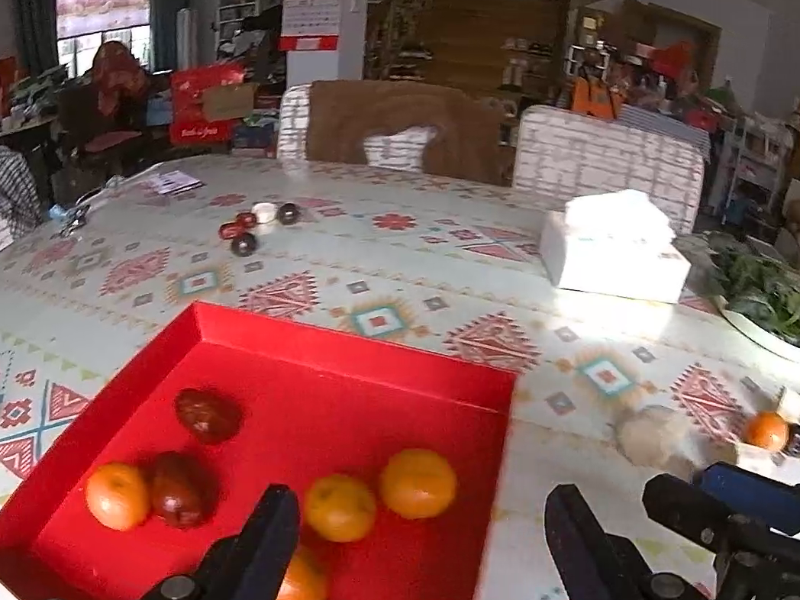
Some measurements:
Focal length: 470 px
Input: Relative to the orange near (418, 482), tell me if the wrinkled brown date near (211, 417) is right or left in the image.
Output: Left
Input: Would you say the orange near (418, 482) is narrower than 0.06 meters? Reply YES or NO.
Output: YES
